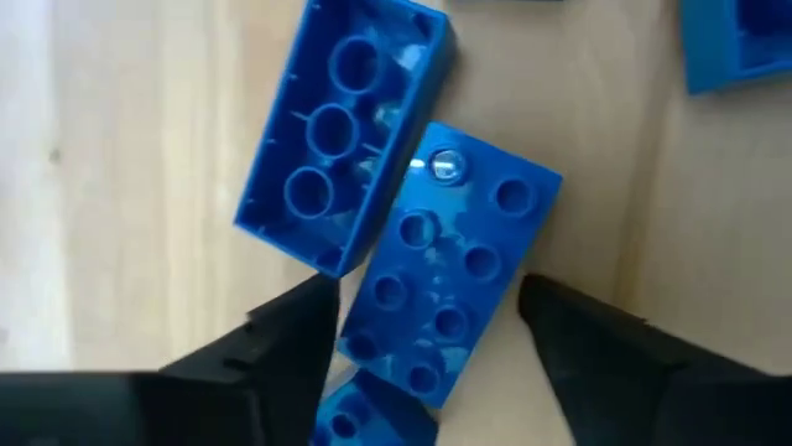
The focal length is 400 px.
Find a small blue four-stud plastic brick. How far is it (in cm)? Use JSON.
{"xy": [369, 414], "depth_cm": 10.3}
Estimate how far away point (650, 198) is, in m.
0.090
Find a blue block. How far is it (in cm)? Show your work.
Pixel: (477, 197)
Opposite edges: (381, 235), (503, 294)
Size in the image = √((503 - 381)² + (294 - 235)²) = 136 px
Real size ≈ 2.9 cm
Distance from the camera = focal length · real size / size in the image = 400 · 2.9 / 136 = 8.5 cm
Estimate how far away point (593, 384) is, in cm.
7.6
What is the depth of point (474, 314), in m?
0.087
